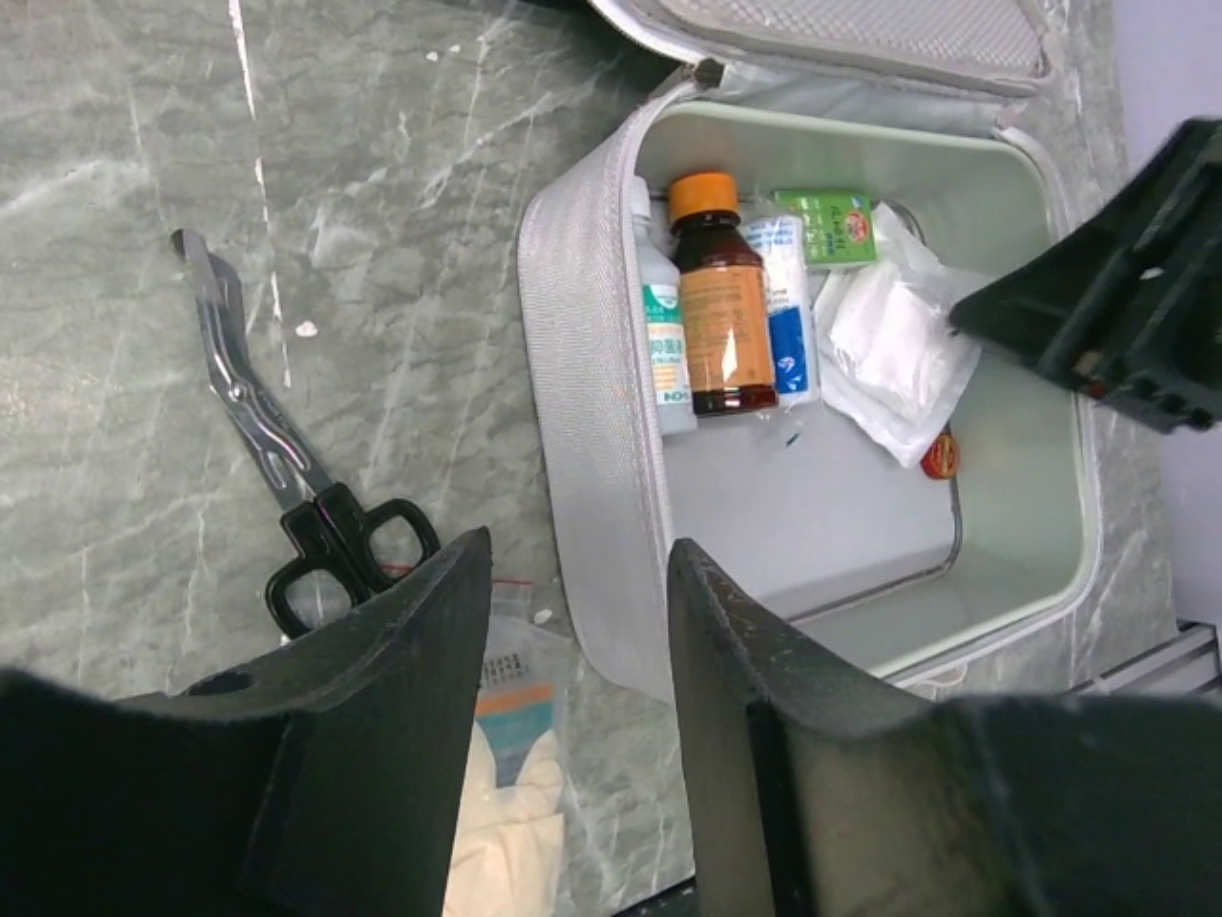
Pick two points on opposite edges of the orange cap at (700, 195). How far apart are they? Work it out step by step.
Real span ≈ 2.7 cm
Edge pixels: (671, 200), (735, 190)
Span in pixels = √((735 − 671)² + (200 − 190)²) = 65 px
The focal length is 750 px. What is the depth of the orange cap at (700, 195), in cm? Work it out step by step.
Distance from the camera = focal length × real span / span in pixels = 750 × 2.7 / 65 = 31.2 cm
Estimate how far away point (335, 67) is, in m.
0.27
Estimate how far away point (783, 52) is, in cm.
25.3
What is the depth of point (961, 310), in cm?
35.0
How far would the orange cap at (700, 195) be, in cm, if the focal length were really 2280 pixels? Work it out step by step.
Distance from the camera = focal length × real span / span in pixels = 2280 × 2.7 / 65 = 94.7 cm
